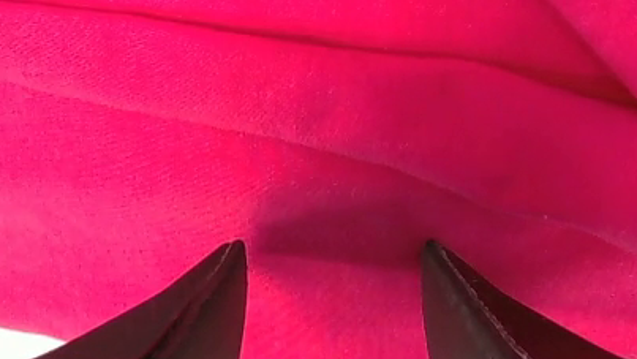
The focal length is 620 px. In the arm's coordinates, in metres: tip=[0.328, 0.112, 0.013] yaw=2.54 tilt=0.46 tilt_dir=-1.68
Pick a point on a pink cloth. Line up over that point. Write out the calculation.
Pink cloth: at (334, 30)
Going straight down, the gripper lands at: (339, 243)
Offset right in the image ≈ 0.000 m
Offset up in the image ≈ 0.053 m
Image right, in the arm's axes = (cos(yaw), sin(yaw)) = (cos(2.54), sin(2.54)) = (-0.824, 0.566)
Image up, in the arm's axes = (-sin(yaw), cos(yaw)) = (-0.566, -0.824)
Move = offset right × image right + offset up × image up = 0.000 × (-0.824, 0.566) + 0.053 × (-0.566, -0.824) = (-0.030, -0.044) m
New position = tip + move = (0.328, 0.112) + (-0.030, -0.044) = (0.298, 0.068) m
Distance to move = √((-0.030)² + (-0.044)²) = 0.053 m
Already lined up (within 0.02 m)? 0.053 ≥ 0.02, so no
